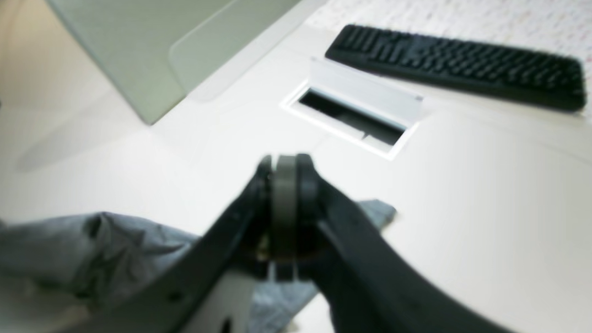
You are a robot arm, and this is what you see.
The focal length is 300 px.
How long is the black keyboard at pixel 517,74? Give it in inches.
16.9 in.
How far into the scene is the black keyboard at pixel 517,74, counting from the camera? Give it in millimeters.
509 mm.
